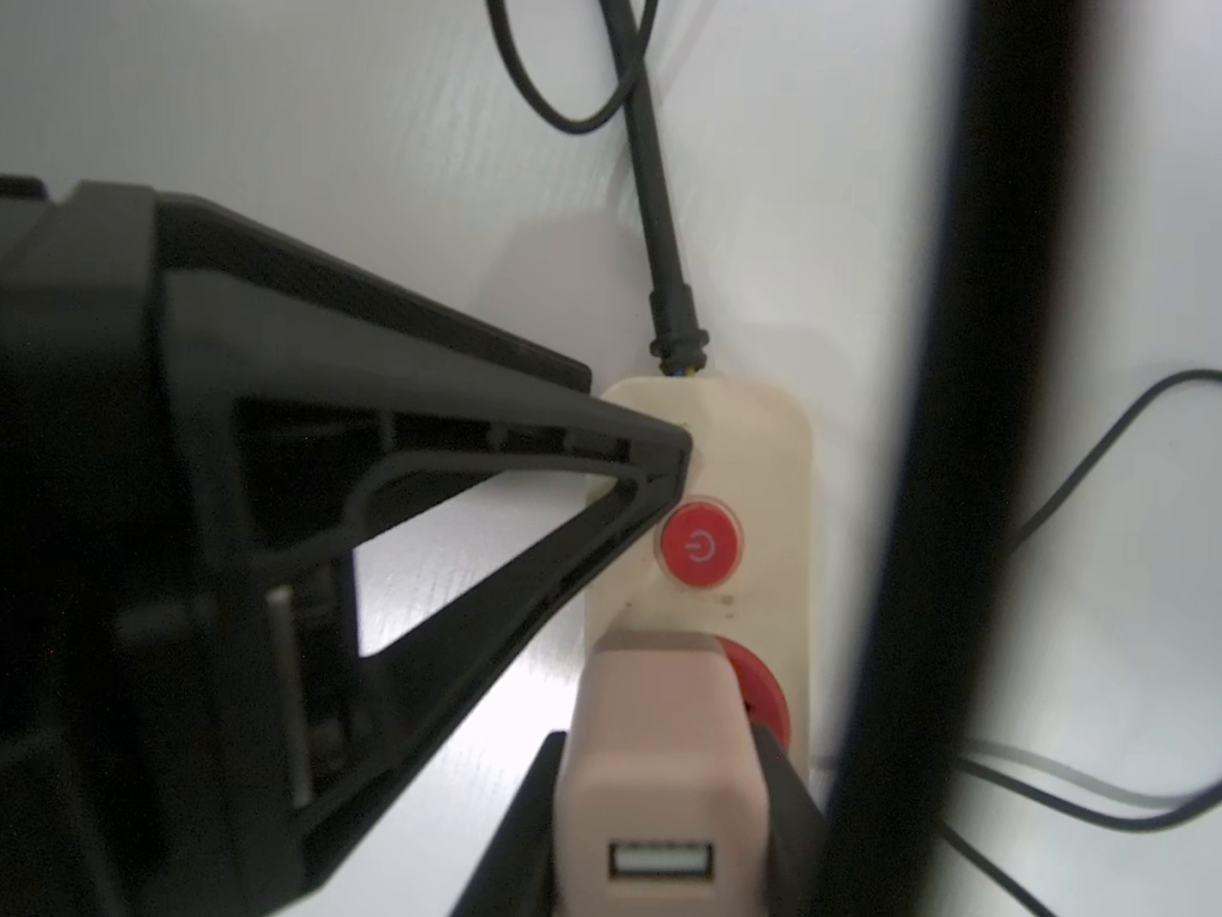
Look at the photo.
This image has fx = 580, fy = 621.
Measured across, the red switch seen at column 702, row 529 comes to 0.6 inches.
